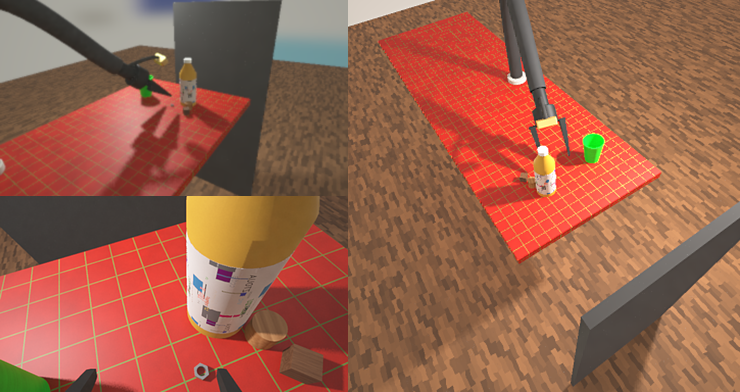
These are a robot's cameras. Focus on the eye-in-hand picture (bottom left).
Input: Give me the range from the camera to the bottle located at (239, 254). Give it in inches. Number only.
Output: 3.4
Input: what is distance of the cylinder located at (265, 329) to the camera
Give it in inches. Number only.
Output: 6.4
Input: What's the range from the camera to the nut located at (204, 368), in inches? Number only.
Output: 6.7
Input: the depth at the point at (4, 213), in inches? Number only.
Output: 17.6
Input: Give me the direct distance from the nut located at (204, 368) to the cylinder located at (265, 329). Give it in inches. Number only.
Output: 2.7
Input: Need depth of the point at (179, 355) from the camera. Give it in inches. Number only.
Output: 7.2
